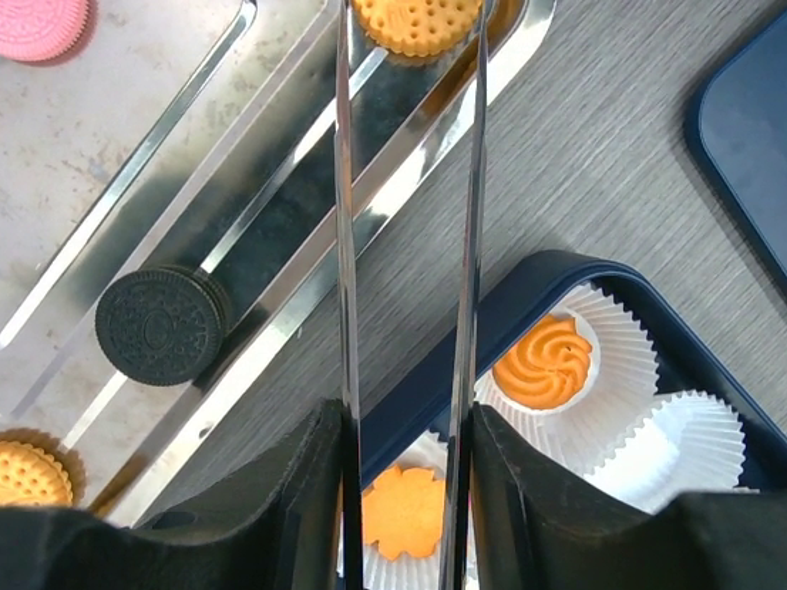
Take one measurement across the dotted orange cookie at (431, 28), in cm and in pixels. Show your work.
Physical span ≈ 3.8 cm
Edge pixels: (365, 28), (470, 28)
Span in the image = 470 − 365 = 105 px
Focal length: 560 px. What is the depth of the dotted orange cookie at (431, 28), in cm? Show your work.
Depth = focal length × physical span / span in the image = 560 × 3.8 / 105 = 20.3 cm
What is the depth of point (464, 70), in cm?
20.9
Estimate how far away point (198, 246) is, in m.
0.219
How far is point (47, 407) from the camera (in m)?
0.230
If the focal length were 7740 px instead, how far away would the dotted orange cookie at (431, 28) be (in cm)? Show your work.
Depth = focal length × physical span / span in the image = 7740 × 3.8 / 105 = 280.1 cm
